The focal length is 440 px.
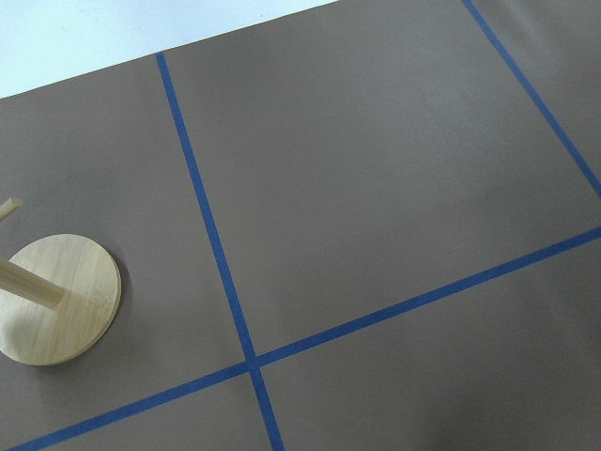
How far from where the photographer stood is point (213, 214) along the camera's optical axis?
461 mm

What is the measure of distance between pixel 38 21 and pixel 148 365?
0.523 metres

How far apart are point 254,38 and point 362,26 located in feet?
0.448

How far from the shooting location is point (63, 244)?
0.439 m

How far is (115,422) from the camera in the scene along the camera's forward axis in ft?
1.266

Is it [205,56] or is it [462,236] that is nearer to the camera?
[462,236]

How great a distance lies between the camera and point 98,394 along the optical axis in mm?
395

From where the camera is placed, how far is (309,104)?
511 millimetres

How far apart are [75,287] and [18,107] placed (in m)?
0.254

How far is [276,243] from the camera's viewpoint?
1.465ft

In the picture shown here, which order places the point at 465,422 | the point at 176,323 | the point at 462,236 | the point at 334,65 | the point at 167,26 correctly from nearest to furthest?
the point at 465,422 < the point at 176,323 < the point at 462,236 < the point at 334,65 < the point at 167,26

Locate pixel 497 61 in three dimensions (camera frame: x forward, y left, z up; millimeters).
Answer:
(528, -238, 202)

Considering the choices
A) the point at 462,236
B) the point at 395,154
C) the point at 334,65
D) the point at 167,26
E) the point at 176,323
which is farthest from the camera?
the point at 167,26

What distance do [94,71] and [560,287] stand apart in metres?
0.575

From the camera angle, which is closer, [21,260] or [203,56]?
[21,260]

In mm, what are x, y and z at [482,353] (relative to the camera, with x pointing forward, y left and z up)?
(401, -166, -115)

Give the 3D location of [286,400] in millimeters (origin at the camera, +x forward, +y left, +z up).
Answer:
(389, 13, -154)

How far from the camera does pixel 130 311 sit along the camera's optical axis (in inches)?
16.66

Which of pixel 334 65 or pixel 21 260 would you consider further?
pixel 334 65

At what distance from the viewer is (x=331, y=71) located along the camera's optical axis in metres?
0.528

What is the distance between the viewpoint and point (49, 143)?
19.65 inches

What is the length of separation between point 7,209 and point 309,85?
1.145 ft

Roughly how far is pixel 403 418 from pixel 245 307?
0.569 feet
